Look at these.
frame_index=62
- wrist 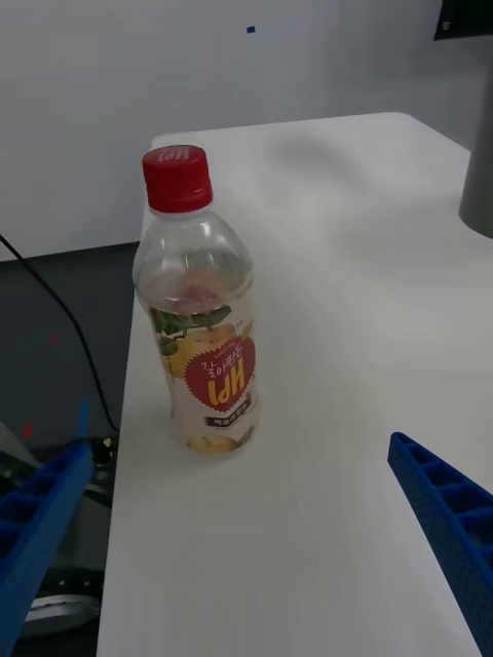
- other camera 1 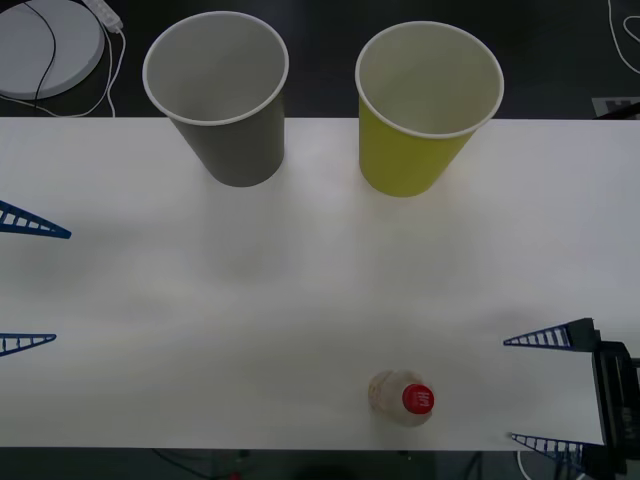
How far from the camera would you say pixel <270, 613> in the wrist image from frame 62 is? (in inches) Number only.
9
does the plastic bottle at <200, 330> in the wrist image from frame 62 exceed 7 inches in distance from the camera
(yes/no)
Yes
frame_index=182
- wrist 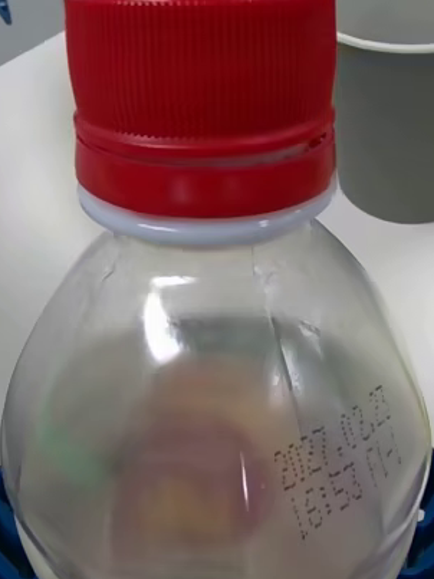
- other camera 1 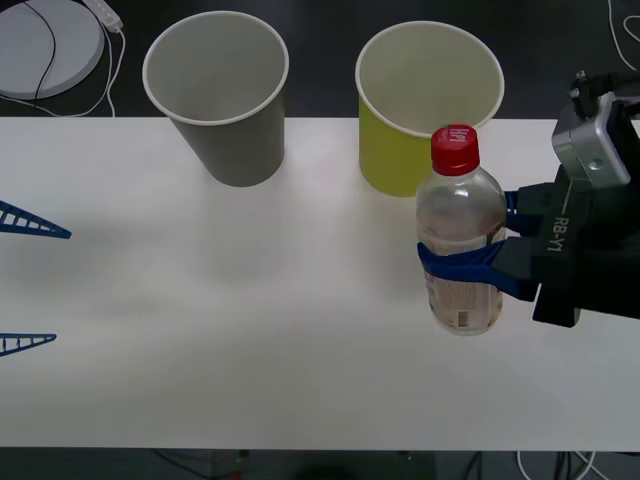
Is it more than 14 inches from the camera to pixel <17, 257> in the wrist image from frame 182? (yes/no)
Yes
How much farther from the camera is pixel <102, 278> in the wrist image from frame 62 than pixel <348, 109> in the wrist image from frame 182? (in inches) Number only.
56
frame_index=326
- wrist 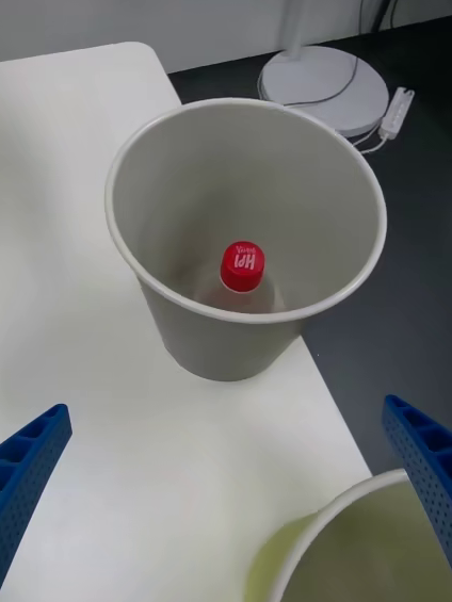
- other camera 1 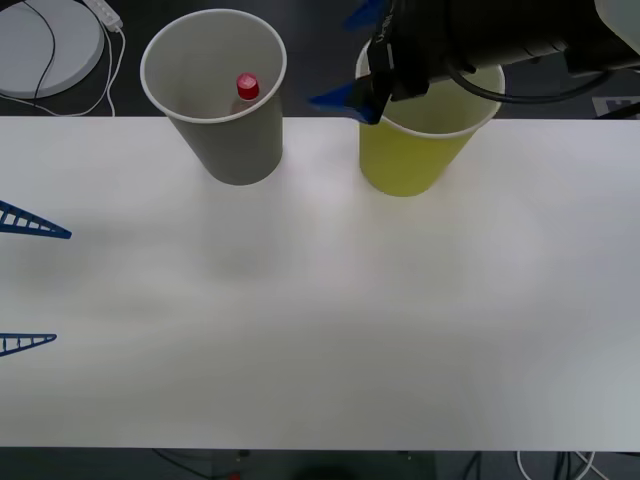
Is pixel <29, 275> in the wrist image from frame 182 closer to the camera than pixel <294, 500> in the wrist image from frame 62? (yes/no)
No
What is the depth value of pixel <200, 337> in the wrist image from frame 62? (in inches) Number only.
9
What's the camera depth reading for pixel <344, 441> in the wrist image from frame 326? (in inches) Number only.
18
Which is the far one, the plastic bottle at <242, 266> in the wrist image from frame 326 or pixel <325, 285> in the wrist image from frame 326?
pixel <325, 285> in the wrist image from frame 326
